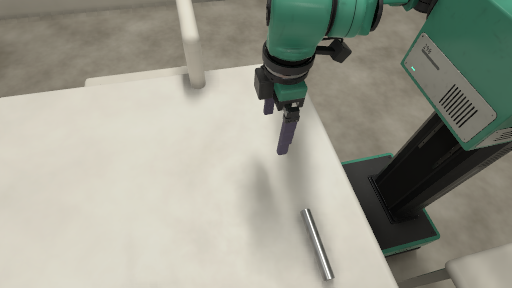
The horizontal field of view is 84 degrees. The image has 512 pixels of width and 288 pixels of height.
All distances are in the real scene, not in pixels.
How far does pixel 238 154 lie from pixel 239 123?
8.9 centimetres

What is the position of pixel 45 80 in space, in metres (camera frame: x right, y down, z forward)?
(-1.289, -0.389, 1.743)

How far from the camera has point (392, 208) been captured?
1.098 m

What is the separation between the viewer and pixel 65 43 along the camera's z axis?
1.936 meters

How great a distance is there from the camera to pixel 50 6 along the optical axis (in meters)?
2.044

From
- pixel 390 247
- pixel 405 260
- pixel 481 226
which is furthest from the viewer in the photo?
pixel 481 226

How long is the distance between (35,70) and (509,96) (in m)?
2.260

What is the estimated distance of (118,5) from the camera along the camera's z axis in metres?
2.152

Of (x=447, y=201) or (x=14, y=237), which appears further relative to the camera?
(x=447, y=201)

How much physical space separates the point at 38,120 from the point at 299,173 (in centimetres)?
62.6

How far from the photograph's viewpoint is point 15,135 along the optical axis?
64.9 cm

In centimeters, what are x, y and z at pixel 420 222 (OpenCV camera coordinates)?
(64.5, 30.8, 111.6)

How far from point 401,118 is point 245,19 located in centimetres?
133.9

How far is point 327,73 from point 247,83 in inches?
50.22

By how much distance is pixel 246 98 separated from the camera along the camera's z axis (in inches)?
29.42

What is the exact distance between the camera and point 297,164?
0.646m

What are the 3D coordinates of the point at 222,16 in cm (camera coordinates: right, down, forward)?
(-25.9, -98.5, 219.9)

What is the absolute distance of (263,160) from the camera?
64.7 cm

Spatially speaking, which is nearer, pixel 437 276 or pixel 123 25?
pixel 437 276

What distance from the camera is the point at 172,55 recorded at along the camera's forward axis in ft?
6.320

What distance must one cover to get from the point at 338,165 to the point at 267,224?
21.6cm

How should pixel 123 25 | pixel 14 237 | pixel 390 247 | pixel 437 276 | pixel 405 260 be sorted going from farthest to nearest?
1. pixel 123 25
2. pixel 405 260
3. pixel 390 247
4. pixel 437 276
5. pixel 14 237

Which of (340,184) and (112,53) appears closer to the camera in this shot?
(340,184)
